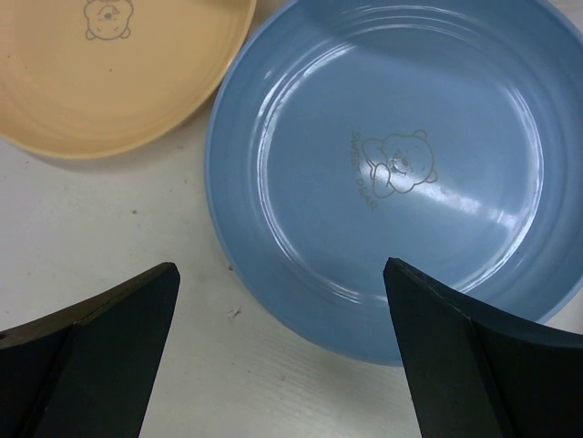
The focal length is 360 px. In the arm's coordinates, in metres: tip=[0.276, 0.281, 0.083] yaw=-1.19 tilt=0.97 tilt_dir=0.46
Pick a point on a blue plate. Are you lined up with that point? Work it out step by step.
Blue plate: at (401, 155)
Spot straight below the gripper: (295, 264)
Error right in the picture ≈ 0.059 m
Error up in the picture ≈ 0.059 m
Picture right, in the arm's axes = (cos(yaw), sin(yaw)) = (cos(-1.19), sin(-1.19)) = (0.372, -0.928)
Picture up, in the arm's axes = (-sin(yaw), cos(yaw)) = (0.928, 0.372)
Move = error right * picture right + error up * picture up = 0.059 * (0.372, -0.928) + 0.059 * (0.928, 0.372) = (0.077, -0.033) m
New position = tip + move = (0.276, 0.281) + (0.077, -0.033) = (0.353, 0.248) m
Distance to move = sqrt(0.077^2 + (-0.033)^2) = 0.084 m
Lined up (within 0.02 m)? 0.084 >= 0.02, so no
